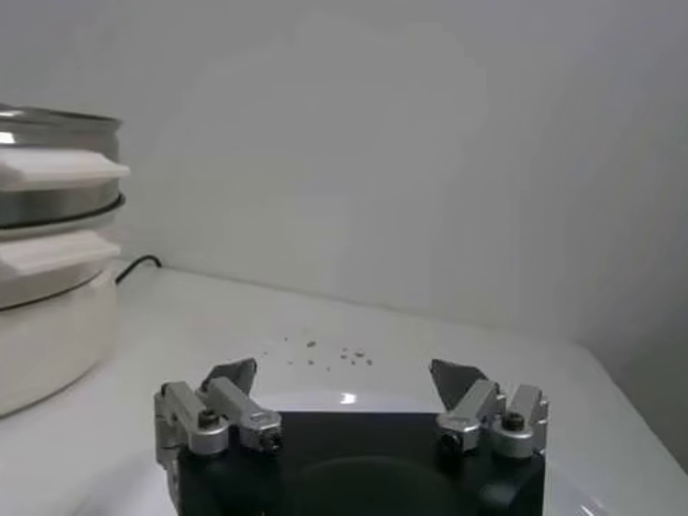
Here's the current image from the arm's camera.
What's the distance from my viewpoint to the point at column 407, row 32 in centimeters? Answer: The z-distance from the camera to the point at column 407, row 32 is 57.4 centimetres.
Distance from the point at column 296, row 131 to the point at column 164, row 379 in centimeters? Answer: From the point at column 164, row 379 to the point at column 296, row 131 it is 36.8 centimetres.
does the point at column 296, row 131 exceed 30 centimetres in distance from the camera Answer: yes
